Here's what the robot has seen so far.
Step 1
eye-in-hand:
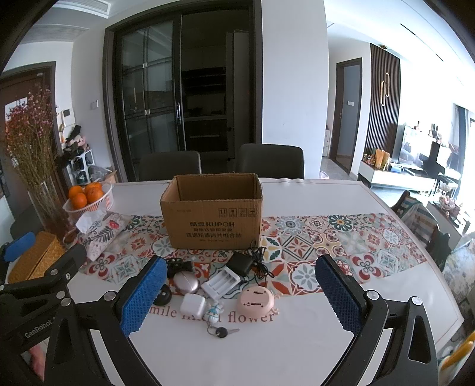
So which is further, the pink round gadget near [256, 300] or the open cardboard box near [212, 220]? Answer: the open cardboard box
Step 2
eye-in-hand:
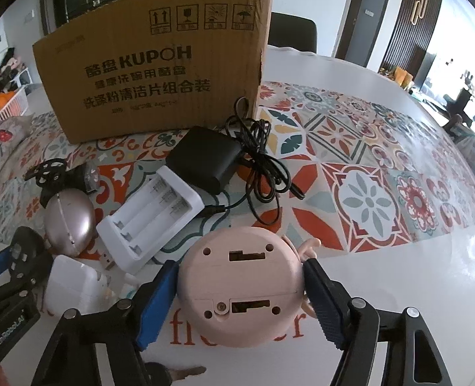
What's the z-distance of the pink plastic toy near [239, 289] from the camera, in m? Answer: 0.091m
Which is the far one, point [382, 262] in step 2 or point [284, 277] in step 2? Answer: point [382, 262] in step 2
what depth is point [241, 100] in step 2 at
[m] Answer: 0.180m
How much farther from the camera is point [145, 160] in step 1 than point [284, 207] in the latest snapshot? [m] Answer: 0.709m
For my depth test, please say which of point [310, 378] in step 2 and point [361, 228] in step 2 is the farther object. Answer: point [361, 228] in step 2
